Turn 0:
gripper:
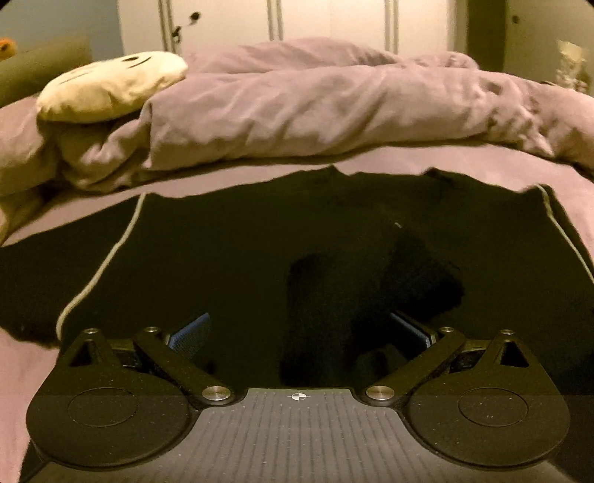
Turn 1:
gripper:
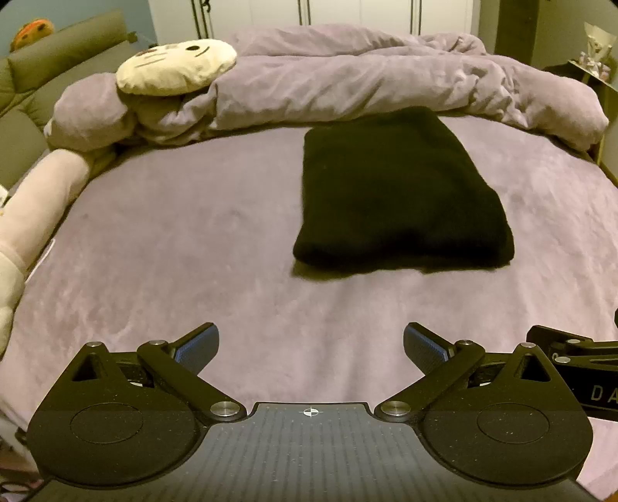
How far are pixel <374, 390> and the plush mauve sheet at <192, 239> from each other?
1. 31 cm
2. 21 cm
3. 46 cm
1
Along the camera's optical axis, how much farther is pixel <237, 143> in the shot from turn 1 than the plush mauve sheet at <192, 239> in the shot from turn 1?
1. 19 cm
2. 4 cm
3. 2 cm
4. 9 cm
1
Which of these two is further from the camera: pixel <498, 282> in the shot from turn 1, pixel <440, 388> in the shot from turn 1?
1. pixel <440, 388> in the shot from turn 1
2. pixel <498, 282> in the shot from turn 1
2
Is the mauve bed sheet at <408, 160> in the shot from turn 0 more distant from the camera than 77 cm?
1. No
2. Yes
1
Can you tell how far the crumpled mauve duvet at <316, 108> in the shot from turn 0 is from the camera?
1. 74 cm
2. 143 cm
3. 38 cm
3
